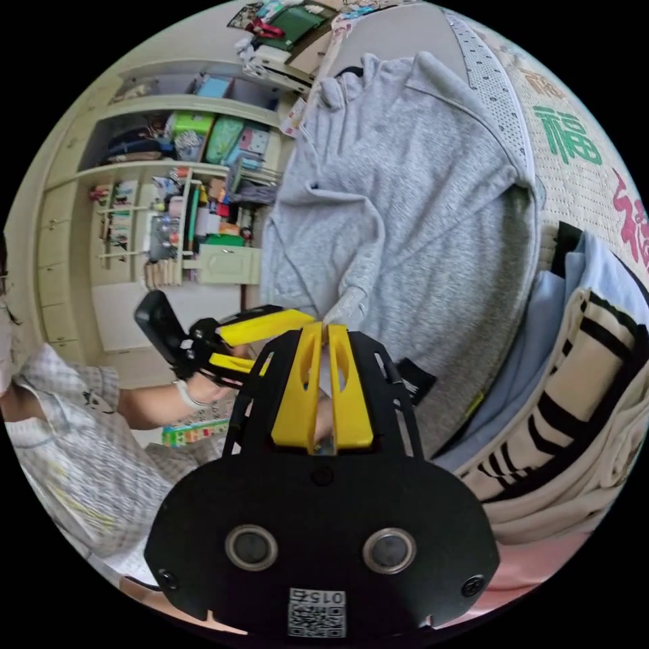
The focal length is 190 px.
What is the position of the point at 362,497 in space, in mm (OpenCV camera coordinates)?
(9, 45, 38)

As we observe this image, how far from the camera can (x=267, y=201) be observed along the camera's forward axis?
1.452 m

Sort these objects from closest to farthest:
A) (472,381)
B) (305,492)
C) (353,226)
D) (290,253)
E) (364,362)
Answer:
1. (305,492)
2. (364,362)
3. (472,381)
4. (353,226)
5. (290,253)

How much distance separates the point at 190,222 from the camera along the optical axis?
1404mm

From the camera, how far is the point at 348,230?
0.282m

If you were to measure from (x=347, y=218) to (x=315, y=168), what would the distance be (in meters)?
0.162

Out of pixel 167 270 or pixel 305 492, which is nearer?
pixel 305 492

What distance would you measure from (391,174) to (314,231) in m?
0.185

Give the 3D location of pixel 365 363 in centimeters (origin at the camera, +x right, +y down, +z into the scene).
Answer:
(1.9, 1.6, 8.9)

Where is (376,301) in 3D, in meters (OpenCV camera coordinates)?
(0.072, -0.040, 0.266)

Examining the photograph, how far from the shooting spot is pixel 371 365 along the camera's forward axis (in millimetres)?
88

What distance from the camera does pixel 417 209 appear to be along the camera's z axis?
0.194 m

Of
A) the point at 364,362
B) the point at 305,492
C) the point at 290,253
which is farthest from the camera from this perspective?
the point at 290,253

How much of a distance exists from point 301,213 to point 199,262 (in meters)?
1.742

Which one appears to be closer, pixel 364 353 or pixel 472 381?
pixel 364 353

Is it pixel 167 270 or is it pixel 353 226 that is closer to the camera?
pixel 353 226

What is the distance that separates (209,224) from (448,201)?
2.266 m

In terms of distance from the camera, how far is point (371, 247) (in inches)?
9.35

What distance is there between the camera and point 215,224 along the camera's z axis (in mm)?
1684

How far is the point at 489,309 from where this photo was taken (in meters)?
0.158

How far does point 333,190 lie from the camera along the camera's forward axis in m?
0.287

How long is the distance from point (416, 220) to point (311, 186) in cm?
23.6

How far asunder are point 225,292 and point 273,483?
2658 millimetres
